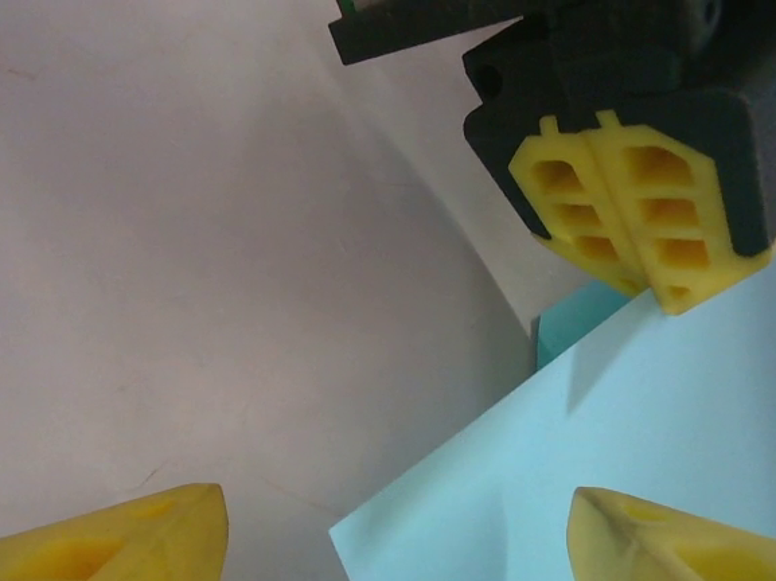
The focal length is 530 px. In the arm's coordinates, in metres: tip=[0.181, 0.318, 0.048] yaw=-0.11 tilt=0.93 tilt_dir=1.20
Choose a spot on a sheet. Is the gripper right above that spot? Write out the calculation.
Sheet: pixel (599, 443)
Spot straight below the gripper: (350, 522)
Gap right in the image ≈ 0.055 m
Gap up in the image ≈ 0.018 m
Image right, in the arm's axes = (cos(yaw), sin(yaw)) = (cos(-0.11), sin(-0.11)) = (0.994, -0.110)
Image up, in the arm's axes = (-sin(yaw), cos(yaw)) = (0.110, 0.994)
Move = gap right × image right + gap up × image up = 0.055 × (0.994, -0.110) + 0.018 × (0.110, 0.994) = (0.057, 0.012) m
New position = tip + move = (0.181, 0.318) + (0.057, 0.012) = (0.238, 0.330) m
Length of the move = √(0.057² + 0.012²) = 0.058 m
Lined up (within 0.02 m)? 0.058 ≥ 0.02, so no
